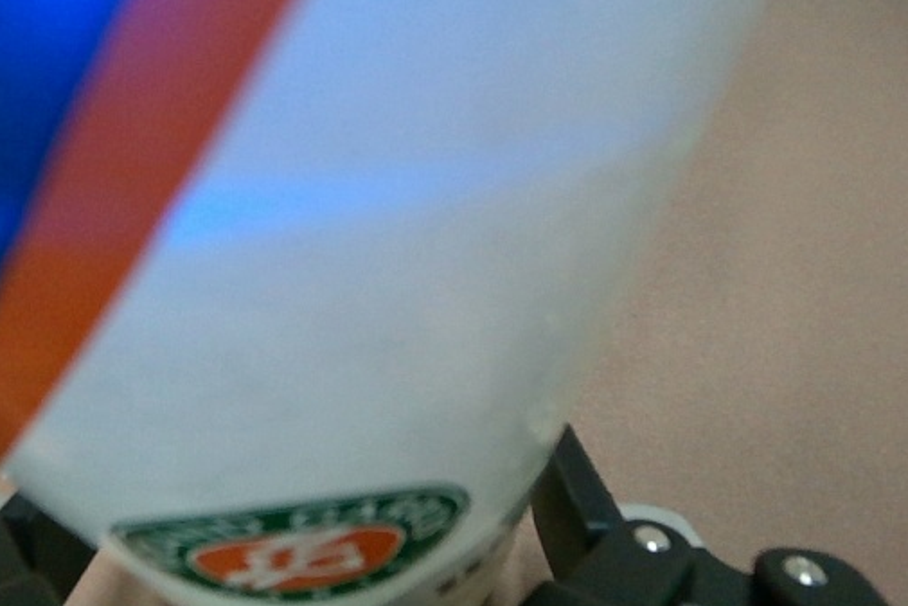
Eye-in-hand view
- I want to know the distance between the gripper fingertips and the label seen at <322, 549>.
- Approximately 84 mm.
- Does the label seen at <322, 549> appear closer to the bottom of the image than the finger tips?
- Yes.
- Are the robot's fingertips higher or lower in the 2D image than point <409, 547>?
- Higher.
